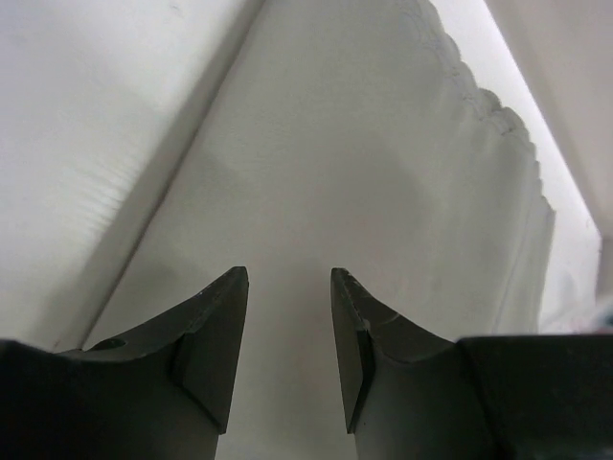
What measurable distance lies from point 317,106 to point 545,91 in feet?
1.459

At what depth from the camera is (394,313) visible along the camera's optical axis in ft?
0.321

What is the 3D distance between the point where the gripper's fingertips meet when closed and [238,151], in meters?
0.091

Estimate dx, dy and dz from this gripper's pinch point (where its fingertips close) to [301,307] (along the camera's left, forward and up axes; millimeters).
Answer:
(-1, 89, -29)

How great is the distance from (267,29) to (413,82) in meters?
0.150

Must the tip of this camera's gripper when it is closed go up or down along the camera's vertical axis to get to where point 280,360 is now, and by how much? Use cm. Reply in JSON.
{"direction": "down", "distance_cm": 6.0}

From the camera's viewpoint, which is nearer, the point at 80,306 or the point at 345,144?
the point at 80,306

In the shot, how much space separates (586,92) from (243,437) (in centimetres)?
59.4

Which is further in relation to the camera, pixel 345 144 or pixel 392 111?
pixel 392 111

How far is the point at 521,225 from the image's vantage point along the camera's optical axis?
1.375 ft

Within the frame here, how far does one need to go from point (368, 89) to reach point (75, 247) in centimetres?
22.1

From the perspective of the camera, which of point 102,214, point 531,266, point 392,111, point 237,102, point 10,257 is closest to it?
point 10,257

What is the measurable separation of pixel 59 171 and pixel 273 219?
109 mm

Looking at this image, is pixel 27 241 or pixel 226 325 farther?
pixel 27 241

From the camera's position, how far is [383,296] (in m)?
0.291

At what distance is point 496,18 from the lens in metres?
0.445

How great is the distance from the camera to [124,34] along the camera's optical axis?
18.0cm

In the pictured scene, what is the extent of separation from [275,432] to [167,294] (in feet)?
0.365

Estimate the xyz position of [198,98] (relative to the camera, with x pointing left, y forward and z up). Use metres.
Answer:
(0.060, 0.203, 0.075)

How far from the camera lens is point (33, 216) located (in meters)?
0.157

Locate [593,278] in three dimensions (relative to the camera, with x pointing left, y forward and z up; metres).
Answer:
(-0.552, 0.720, -0.083)

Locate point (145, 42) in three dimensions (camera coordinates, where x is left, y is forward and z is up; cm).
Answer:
(8.2, 18.6, 9.6)

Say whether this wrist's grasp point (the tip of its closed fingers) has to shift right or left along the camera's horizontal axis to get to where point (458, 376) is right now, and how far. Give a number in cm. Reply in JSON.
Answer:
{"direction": "right", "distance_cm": 2.2}

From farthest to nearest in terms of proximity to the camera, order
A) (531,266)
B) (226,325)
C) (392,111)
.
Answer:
(531,266) → (392,111) → (226,325)

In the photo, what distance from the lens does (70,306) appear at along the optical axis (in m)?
0.164

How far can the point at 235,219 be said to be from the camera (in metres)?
0.207

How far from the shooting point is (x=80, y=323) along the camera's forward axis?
0.548 feet
